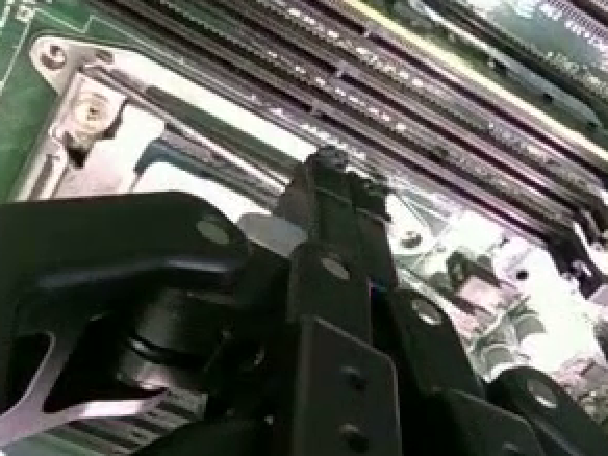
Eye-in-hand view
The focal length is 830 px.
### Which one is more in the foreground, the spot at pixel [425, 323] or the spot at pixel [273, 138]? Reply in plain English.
Of the spot at pixel [425, 323] and the spot at pixel [273, 138], the shallower in depth is the spot at pixel [425, 323].

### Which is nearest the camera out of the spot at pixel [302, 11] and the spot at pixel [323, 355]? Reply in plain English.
Of the spot at pixel [302, 11] and the spot at pixel [323, 355], nearest the camera position is the spot at pixel [323, 355].

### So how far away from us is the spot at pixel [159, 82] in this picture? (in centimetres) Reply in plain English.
The z-distance from the camera to the spot at pixel [159, 82] is 17.7 cm.

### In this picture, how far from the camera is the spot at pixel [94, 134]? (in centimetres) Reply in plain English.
Relative to the camera, the spot at pixel [94, 134] sits at a depth of 18.2 cm.

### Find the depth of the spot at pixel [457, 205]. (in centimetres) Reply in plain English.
The spot at pixel [457, 205] lies at roughly 19.9 cm from the camera.

